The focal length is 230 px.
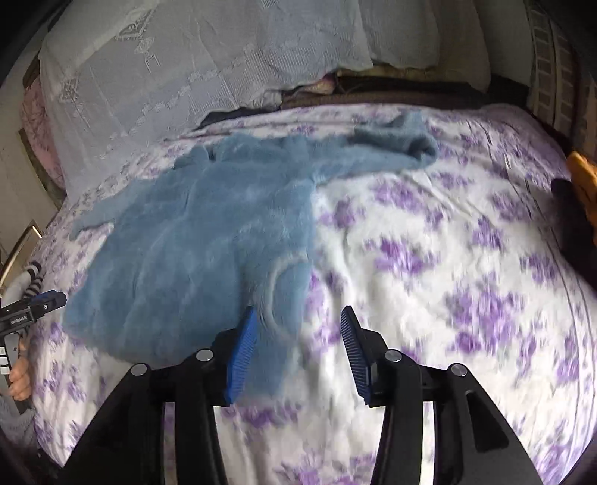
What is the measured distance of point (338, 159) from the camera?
11.23 inches

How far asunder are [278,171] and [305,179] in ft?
0.147

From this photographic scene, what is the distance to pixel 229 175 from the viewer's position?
324mm

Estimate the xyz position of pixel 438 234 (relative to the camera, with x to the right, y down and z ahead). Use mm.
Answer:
(129, -17, 186)

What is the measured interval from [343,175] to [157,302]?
26.6 centimetres

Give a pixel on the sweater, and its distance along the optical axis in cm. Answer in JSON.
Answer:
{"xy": [201, 231], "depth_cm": 24.0}

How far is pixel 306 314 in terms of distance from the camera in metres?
0.161

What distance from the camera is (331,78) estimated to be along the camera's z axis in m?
0.556

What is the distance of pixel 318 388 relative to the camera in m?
0.126

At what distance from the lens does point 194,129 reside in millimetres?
714

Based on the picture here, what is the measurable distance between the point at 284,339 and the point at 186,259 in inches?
5.35

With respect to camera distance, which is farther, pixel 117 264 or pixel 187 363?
pixel 117 264

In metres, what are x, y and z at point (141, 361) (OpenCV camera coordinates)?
(-0.143, 0.098, 0.154)

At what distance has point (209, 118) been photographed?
0.687 m

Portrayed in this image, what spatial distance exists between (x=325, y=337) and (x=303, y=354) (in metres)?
0.019

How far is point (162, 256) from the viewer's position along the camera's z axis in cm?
22.7

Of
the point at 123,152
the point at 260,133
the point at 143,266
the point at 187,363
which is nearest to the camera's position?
the point at 187,363

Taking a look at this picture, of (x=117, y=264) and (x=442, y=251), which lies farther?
(x=117, y=264)
